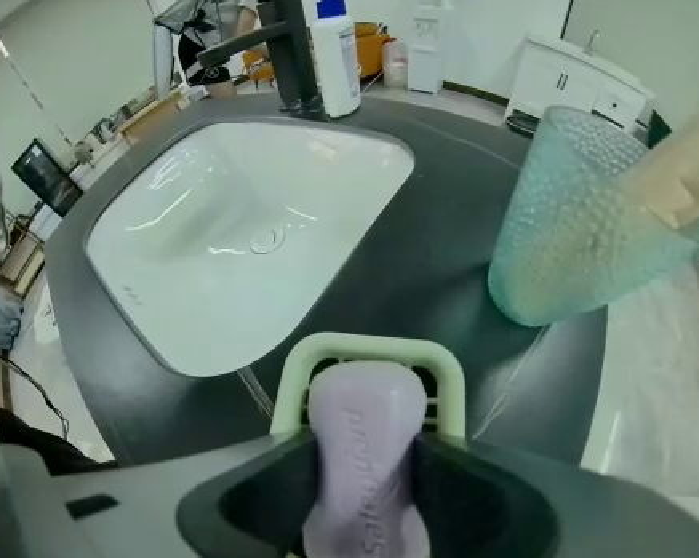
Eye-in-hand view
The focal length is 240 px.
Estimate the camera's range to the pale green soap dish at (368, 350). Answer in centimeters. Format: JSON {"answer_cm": 10}
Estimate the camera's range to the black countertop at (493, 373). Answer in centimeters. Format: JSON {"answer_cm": 11}
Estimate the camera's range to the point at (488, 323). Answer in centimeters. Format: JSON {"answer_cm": 12}
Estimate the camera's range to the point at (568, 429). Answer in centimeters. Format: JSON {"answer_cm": 8}
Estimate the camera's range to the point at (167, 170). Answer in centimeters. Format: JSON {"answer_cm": 34}
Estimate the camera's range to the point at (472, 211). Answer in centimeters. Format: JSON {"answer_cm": 17}
